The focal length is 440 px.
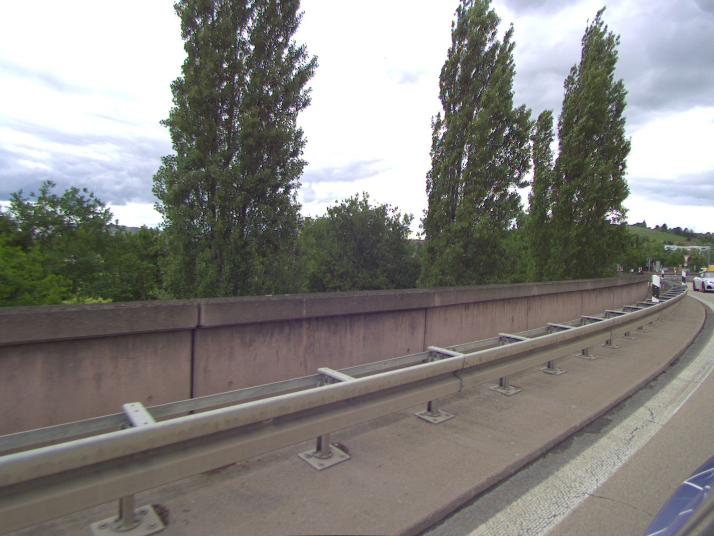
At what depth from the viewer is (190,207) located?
13.4 meters

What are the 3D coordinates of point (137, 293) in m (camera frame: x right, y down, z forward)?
(-11.49, 1.27, 22.81)

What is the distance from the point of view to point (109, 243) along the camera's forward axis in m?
23.6

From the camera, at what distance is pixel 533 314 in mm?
7850

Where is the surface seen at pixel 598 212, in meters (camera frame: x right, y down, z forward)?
(13.43, -2.96, 25.14)

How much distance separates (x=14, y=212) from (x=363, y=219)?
69.4 feet

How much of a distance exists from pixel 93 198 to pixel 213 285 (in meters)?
17.2

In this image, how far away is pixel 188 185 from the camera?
13260mm

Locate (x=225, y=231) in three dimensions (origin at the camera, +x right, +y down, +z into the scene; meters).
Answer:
(-3.83, -1.02, 12.74)

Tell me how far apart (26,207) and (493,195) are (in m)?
22.7

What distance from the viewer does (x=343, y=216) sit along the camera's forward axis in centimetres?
3634

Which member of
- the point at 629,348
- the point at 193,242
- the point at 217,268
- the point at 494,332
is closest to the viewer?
the point at 494,332

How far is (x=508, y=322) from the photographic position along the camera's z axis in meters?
7.12

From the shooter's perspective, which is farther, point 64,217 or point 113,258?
point 113,258

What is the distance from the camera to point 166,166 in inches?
531

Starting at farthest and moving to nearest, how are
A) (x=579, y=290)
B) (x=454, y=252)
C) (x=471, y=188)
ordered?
(x=471, y=188) → (x=454, y=252) → (x=579, y=290)

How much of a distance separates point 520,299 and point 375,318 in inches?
138

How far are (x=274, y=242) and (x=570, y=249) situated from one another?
19.4 meters

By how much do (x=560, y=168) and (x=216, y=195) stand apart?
22.2m

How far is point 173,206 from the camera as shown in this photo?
42.5 ft

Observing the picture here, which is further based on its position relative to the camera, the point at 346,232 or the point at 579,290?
the point at 346,232

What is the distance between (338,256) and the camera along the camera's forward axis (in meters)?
33.0
